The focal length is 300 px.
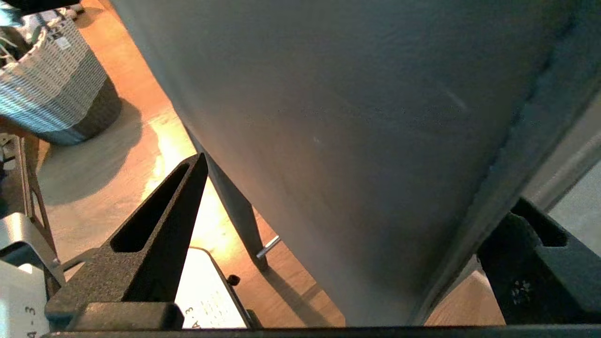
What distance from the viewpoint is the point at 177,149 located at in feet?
3.66

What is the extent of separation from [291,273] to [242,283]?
0.428 ft

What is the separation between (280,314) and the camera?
71.6 cm

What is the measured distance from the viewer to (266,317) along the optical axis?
716mm

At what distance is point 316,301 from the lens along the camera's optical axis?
723 millimetres

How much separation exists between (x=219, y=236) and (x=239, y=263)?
0.11 metres

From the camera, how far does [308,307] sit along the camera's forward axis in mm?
717

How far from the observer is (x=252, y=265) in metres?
0.80

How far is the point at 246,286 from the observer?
2.527 feet

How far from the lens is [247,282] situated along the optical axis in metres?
0.78

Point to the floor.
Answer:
(117, 178)

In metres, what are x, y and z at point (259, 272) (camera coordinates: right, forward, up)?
(-0.116, 0.789, -0.265)

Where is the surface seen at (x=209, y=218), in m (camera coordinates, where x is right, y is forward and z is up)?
(-0.287, 0.916, -0.141)

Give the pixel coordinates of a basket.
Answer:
(52,88)
